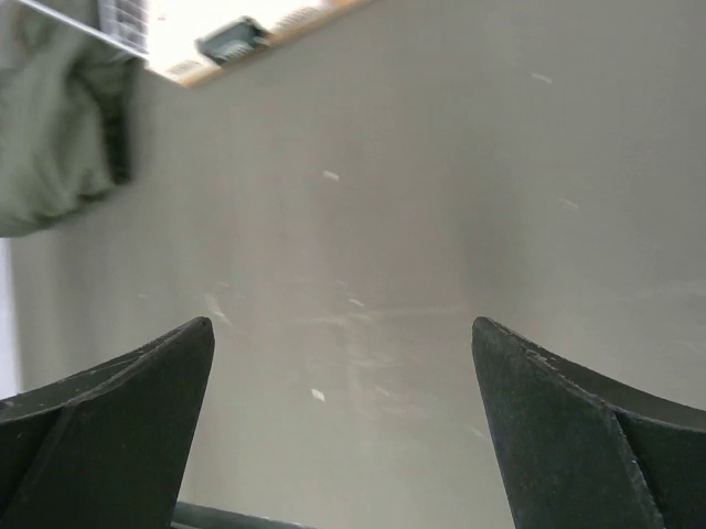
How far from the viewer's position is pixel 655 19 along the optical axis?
249 mm

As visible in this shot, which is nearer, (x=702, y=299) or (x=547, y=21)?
(x=702, y=299)

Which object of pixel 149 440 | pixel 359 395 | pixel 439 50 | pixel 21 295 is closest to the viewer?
pixel 149 440

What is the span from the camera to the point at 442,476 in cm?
31.8

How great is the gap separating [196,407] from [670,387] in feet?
0.860

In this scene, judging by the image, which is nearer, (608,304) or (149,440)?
(149,440)

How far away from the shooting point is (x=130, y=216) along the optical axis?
0.496m

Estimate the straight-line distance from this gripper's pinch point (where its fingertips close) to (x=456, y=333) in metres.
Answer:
0.182

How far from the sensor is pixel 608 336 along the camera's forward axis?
10.39 inches

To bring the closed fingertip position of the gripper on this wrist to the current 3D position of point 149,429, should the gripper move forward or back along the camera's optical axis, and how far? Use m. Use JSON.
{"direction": "back", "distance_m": 0.048}

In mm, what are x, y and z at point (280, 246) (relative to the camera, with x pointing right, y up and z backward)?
(-65, 20, -388)

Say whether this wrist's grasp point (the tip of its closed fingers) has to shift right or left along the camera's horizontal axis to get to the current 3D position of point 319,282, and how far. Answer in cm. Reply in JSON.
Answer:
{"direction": "left", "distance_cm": 2.5}

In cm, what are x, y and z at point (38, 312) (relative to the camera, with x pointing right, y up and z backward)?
(-44.5, -6.3, -60.4)

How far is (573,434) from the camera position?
0.083m

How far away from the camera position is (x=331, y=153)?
0.360 metres

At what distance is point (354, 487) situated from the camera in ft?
1.166

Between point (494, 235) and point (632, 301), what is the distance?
9.1 cm

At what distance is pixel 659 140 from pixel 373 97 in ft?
0.642

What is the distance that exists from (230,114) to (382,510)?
37.9 cm

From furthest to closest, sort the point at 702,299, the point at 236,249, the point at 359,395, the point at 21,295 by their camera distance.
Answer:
the point at 21,295 > the point at 236,249 > the point at 359,395 > the point at 702,299

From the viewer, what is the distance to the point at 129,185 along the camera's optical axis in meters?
0.495

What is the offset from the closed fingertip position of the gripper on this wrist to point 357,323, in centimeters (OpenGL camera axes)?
(0.8, -2.5, -20.2)

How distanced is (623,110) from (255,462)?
1.338 ft

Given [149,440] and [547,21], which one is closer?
[149,440]

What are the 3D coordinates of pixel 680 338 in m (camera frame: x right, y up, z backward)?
(0.189, -0.041, -0.247)

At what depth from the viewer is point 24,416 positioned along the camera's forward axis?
0.068 metres

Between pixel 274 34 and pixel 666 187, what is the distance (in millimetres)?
310
